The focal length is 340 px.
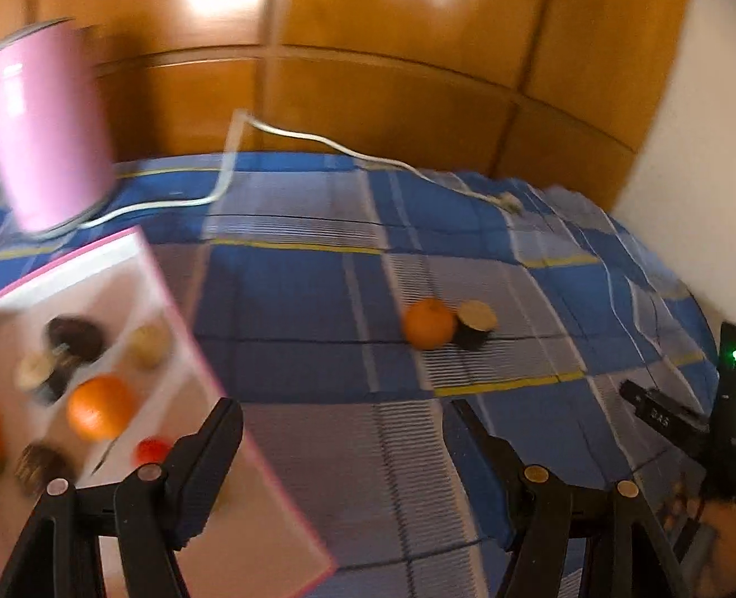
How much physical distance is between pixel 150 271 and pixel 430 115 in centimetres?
43.5

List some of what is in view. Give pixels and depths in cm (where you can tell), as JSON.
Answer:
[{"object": "pink kettle", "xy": [48, 128]}, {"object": "white cable", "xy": [345, 150]}, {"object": "tray", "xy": [260, 531], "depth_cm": 14.1}, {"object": "loose orange", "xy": [430, 323], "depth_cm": 24.8}]

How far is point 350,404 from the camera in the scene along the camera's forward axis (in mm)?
214

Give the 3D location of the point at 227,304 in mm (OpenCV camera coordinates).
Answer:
(-107, 4, 247)

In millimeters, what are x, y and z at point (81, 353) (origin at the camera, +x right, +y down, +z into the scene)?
(-182, 34, 161)

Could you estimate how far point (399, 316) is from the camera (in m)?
0.280

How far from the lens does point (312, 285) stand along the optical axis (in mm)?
283

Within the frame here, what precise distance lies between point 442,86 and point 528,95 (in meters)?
0.156

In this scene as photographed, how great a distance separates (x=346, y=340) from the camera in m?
0.251

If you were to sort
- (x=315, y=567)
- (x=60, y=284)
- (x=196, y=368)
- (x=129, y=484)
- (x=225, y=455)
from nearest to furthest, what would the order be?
(x=129, y=484)
(x=225, y=455)
(x=315, y=567)
(x=196, y=368)
(x=60, y=284)

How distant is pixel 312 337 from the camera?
0.805ft

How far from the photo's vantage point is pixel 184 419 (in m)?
0.173

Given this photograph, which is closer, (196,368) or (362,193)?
(196,368)

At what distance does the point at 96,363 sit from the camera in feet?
0.590

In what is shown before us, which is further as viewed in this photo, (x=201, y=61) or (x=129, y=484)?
(x=201, y=61)

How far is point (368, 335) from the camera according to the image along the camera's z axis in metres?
0.260

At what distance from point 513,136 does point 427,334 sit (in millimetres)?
445

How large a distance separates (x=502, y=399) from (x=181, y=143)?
0.508 metres
